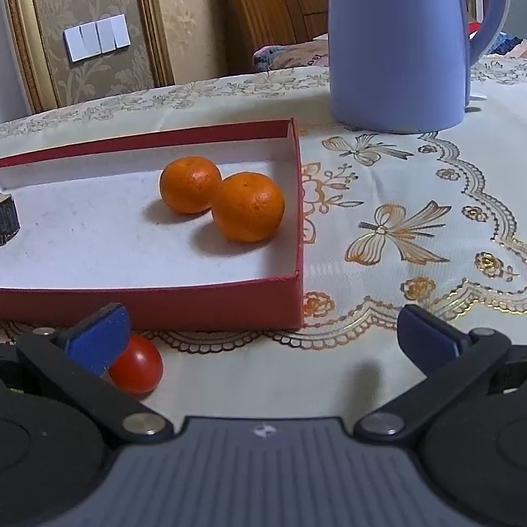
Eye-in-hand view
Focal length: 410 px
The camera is 14.5cm above the tabletop.
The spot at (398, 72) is 5.5cm above the tabletop.
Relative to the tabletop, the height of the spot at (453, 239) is 0.0cm.
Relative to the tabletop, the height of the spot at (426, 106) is 2.2cm.
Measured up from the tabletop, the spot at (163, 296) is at 3.0cm.
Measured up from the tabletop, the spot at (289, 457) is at 8.9cm.
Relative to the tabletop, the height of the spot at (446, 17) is 10.5cm.
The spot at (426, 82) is 4.5cm above the tabletop.
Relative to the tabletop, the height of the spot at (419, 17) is 10.5cm.
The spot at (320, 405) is 0.0cm above the tabletop.
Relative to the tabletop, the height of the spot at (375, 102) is 2.5cm.
